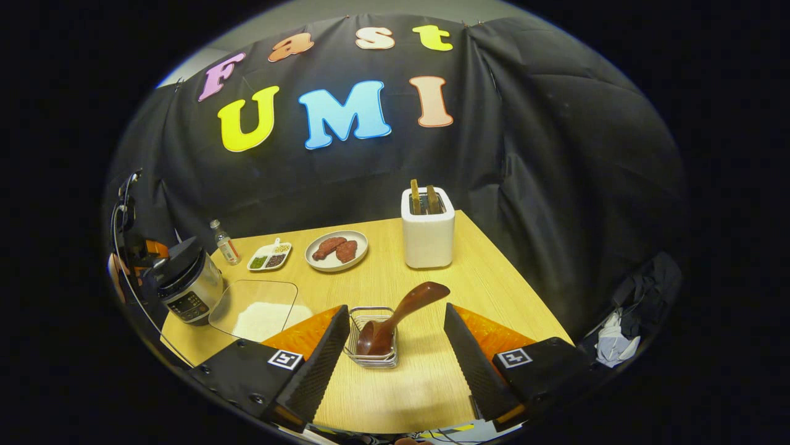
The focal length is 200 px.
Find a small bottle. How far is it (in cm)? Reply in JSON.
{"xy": [226, 240], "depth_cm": 52.1}
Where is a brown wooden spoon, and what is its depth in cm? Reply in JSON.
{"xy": [401, 312], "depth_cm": 22.2}
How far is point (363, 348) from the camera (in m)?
0.239
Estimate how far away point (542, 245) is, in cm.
66.4
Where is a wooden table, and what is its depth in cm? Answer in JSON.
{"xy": [494, 290], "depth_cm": 39.4}
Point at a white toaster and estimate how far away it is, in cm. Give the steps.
Position in the image: (428, 232)
Endpoints: (403, 229), (453, 226)
Size in pixels = sqrt((453 - 403)**2 + (229 - 226)**2) = 50 px
Real size ~ 11.5 cm
Distance = focal length * real size / size in pixels = 200 * 11.5 / 50 = 46.0 cm
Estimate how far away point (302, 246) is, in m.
0.661
